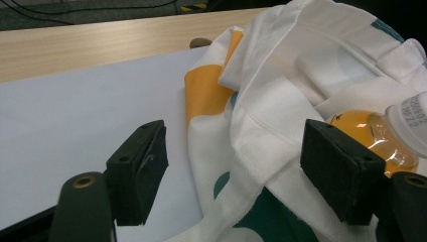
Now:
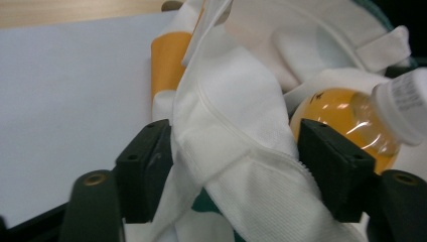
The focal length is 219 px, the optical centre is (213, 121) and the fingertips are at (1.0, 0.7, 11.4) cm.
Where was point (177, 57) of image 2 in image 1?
[209, 86]
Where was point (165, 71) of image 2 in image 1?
[199, 98]
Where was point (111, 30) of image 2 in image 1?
[149, 67]
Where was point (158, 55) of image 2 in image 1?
[192, 86]
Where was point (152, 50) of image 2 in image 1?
[186, 82]
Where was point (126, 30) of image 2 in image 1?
[162, 66]
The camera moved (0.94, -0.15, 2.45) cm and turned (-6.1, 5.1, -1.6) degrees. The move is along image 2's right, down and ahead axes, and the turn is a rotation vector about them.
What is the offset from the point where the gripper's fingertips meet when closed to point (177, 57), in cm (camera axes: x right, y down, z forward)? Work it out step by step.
Match in image 1: (209, 86)
Lens distortion: small
Without the rotation = (209, 86) rotated by (6.1, -5.1, 1.6) degrees = (190, 61)
Shift in x = 190 - 177 = 13 px
Pixels from centre = 190 - 213 = -23 px
Depth = (focal length * move right - pixels from centre * move ahead) / shift = (219 * 0.94 - (-23) * 2.45) / 13 = (205.86 - (-56.35)) / 13 = 262.21 / 13 = 20.2 cm
Right of the camera = (x - centre x) * depth / focal length = (177 - 213) * 20.2 / 219 = -3.3 cm
Down from the camera = (y - centre y) * depth / focal length = (57 - 121) * 20.2 / 219 = -5.9 cm
From the fingertips = (right, down, depth) - fingertips = (-3.3, -5.9, 20.2) - (1.0, 0.7, 11.4) = (-4.3, -6.6, 8.8) cm
Between the fingers? no
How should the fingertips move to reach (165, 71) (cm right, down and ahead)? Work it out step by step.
Match in image 1: (199, 98)
Lens distortion: small
Without the rotation = (199, 98) rotated by (6.1, -5.1, 1.6) degrees = (180, 73)
Shift in x = 180 - 165 = 15 px
Pixels from centre = 180 - 213 = -33 px
Depth = (focal length * move right - pixels from centre * move ahead) / shift = (219 * 0.94 - (-33) * 2.45) / 15 = (205.86 - (-80.85)) / 15 = 286.71 / 15 = 19.1 cm
Right of the camera = (x - centre x) * depth / focal length = (165 - 213) * 19.1 / 219 = -4.2 cm
Down from the camera = (y - centre y) * depth / focal length = (71 - 121) * 19.1 / 219 = -4.4 cm
From the fingertips = (right, down, depth) - fingertips = (-4.2, -4.4, 19.1) - (1.0, 0.7, 11.4) = (-5.2, -5.1, 7.7) cm
Between the fingers? no
